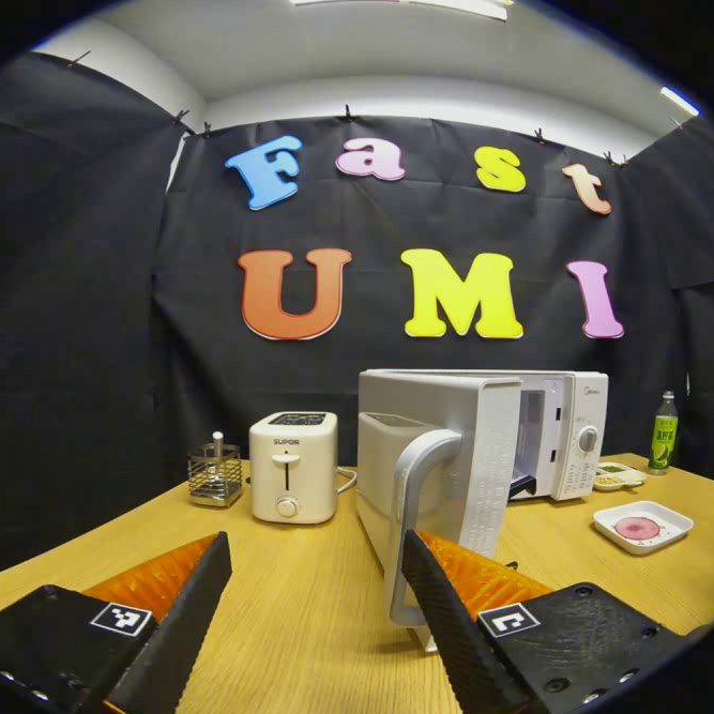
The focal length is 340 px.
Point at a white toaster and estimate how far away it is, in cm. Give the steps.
Location: (295, 435)
Endpoints: (251, 468), (336, 468)
Size in the image = 336 - 251 = 85 px
True size ≈ 11.9 cm
Distance = focal length · true size / size in the image = 340 · 11.9 / 85 = 47.6 cm
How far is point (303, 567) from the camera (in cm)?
33.8
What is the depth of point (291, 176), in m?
0.88
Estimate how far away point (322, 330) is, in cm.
87.0
